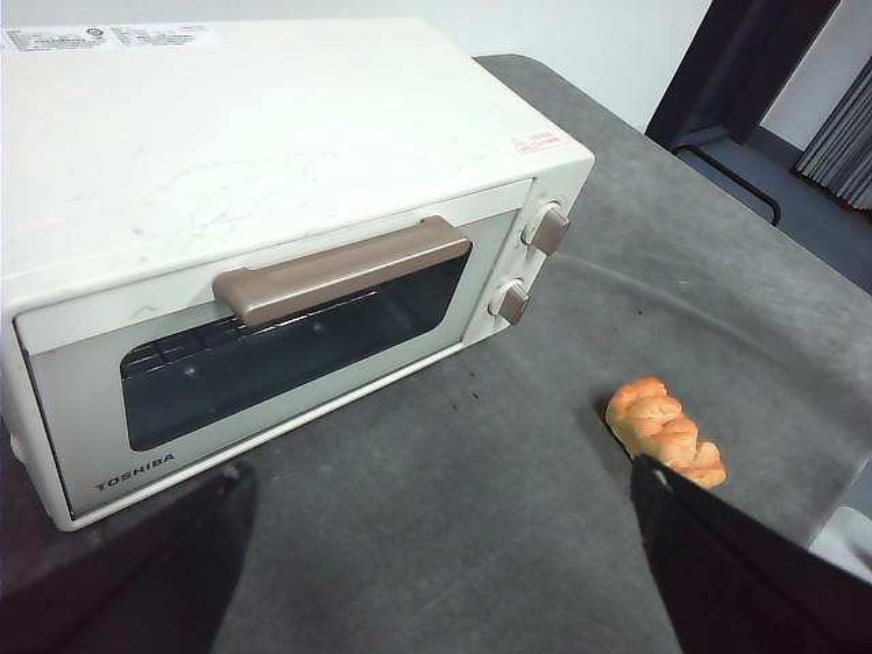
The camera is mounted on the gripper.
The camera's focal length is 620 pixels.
Query: Which side edge, right or left, would the beige handle leave the frame through if it took the shortest horizontal path out? Answer in JSON.
Result: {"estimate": "left"}
Query: With sorted(objs, key=lambda o: -o.x), would the beige handle appear after or before a detection at the image's centre column? Answer in JSON.
Result: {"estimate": "after"}
